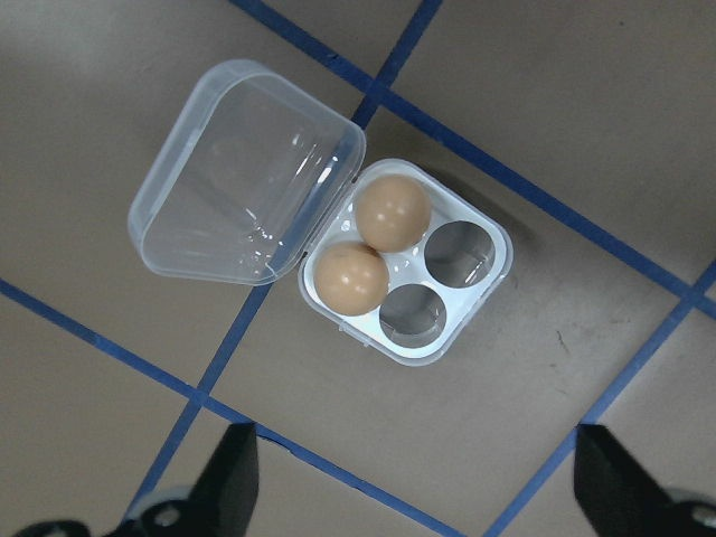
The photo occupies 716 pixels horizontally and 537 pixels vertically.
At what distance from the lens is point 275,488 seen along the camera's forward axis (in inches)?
15.25

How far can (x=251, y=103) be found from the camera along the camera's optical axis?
0.311 meters

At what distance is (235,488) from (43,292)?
0.980ft

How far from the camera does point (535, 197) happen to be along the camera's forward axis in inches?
12.57

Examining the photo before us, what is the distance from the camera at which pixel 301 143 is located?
12.42 inches

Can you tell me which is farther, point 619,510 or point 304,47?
point 304,47

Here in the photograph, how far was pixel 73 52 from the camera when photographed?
30.7cm

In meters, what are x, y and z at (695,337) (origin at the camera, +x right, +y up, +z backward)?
(0.218, -0.045, -0.339)

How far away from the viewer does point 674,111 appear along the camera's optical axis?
11.88 inches

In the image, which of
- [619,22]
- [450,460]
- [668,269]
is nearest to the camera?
[619,22]

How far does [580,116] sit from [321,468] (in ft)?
0.966

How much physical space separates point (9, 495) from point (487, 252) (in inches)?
15.93

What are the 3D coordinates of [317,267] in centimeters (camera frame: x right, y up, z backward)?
(-2.6, 0.1, -29.2)

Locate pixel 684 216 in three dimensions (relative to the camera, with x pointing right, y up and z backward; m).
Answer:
(0.198, 0.032, -0.318)

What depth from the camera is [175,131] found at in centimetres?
31.7

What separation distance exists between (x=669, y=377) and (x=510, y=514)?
150 millimetres

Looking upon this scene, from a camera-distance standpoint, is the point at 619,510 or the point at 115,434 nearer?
the point at 619,510

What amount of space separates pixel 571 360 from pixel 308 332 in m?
0.178

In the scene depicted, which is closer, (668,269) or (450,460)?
(668,269)

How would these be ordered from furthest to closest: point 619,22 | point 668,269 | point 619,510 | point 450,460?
point 450,460 → point 668,269 → point 619,22 → point 619,510

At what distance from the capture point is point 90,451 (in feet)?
1.262

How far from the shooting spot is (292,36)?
0.301m

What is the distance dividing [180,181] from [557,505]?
349mm
